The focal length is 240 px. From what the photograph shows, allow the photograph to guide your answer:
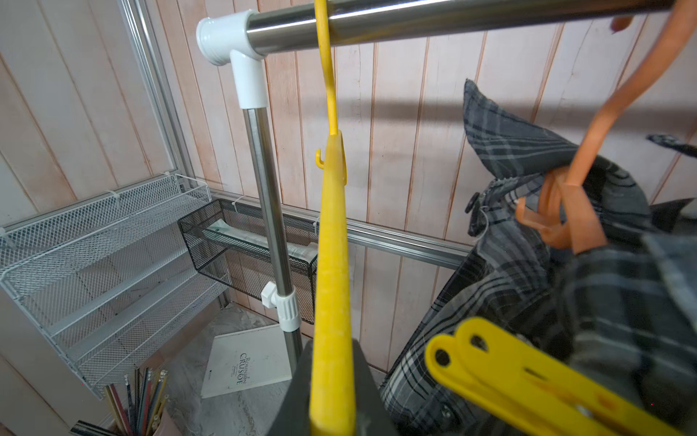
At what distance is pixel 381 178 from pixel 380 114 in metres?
0.105

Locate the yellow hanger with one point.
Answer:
(332, 233)

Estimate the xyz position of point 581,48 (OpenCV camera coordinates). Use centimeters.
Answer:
(28.0, -17.5, 27.6)

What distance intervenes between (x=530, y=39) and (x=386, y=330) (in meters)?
0.569

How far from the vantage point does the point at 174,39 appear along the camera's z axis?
50.8cm

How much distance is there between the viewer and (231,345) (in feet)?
2.235

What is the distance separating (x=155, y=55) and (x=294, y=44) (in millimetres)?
557

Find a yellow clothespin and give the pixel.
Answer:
(528, 378)

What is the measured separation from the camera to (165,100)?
0.566 meters

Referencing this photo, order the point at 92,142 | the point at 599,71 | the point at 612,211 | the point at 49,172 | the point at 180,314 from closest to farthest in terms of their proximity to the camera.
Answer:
the point at 612,211
the point at 599,71
the point at 49,172
the point at 92,142
the point at 180,314

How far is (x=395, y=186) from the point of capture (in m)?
0.449

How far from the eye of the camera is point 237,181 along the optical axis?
598mm

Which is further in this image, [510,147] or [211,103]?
[211,103]

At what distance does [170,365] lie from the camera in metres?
0.650

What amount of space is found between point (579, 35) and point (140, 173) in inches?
31.35

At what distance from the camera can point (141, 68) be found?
53.4 centimetres

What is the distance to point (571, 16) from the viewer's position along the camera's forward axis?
4.26 inches

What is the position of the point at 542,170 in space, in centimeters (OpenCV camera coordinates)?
(12.4, -2.5, 14.4)

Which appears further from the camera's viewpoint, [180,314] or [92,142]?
[180,314]
